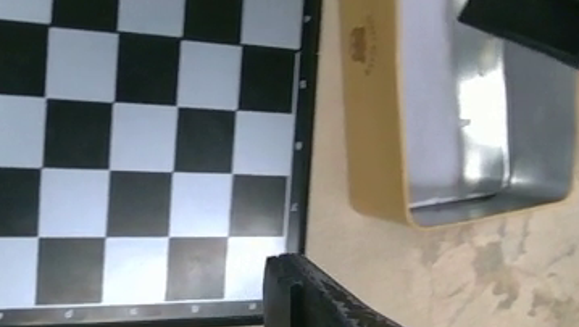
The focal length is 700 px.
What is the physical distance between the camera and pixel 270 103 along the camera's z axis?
0.352 meters

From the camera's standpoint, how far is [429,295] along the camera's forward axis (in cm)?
43.5

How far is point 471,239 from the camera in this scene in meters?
0.447

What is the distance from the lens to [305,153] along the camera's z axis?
365 mm

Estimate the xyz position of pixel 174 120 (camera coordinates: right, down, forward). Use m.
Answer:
(-0.055, -0.021, 0.328)

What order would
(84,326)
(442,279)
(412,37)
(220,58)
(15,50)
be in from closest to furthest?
(15,50) < (84,326) < (220,58) < (412,37) < (442,279)

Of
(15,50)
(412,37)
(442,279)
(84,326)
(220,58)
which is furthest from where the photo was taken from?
(442,279)

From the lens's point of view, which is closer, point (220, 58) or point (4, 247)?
point (4, 247)

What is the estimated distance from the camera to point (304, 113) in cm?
36.2

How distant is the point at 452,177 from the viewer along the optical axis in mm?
432

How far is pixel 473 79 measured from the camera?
0.434 meters

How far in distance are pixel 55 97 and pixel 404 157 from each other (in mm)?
170

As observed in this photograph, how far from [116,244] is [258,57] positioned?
0.115 metres

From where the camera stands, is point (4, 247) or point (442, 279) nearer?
point (4, 247)

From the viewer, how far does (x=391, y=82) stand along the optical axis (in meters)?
0.351

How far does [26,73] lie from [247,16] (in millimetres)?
112

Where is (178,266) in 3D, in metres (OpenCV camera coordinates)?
(-0.055, 0.050, 0.335)

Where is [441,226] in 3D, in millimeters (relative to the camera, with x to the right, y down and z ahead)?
(80, 34, 398)

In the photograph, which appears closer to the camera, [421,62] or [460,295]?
[421,62]

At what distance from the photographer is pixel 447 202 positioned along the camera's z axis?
43.1 cm

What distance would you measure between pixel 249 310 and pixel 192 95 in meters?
0.113

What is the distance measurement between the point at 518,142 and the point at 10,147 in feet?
0.962

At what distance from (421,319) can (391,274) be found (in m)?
0.038
